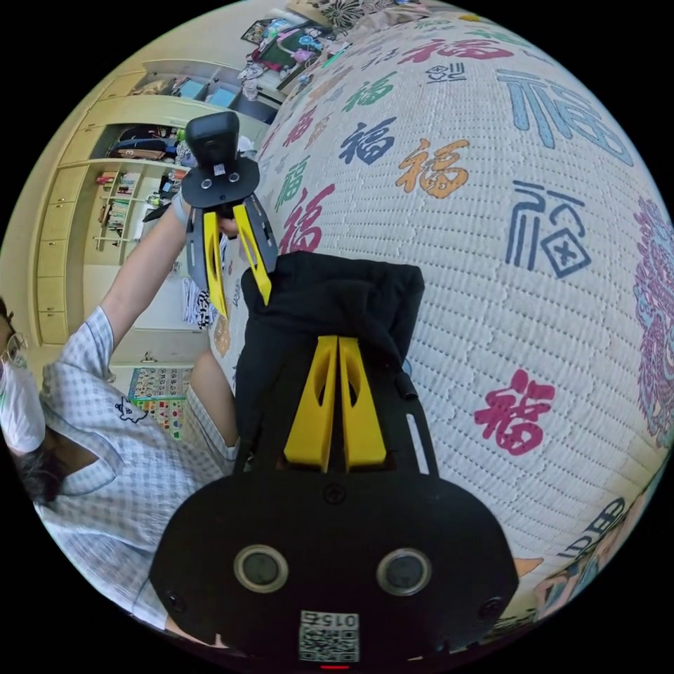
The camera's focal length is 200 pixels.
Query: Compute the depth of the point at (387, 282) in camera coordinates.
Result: 0.144 m
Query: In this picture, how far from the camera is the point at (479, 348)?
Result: 0.106 m
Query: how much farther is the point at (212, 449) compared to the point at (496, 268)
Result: 0.373 m
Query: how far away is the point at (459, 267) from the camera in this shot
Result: 0.113 m
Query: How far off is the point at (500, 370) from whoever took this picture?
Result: 0.095 m
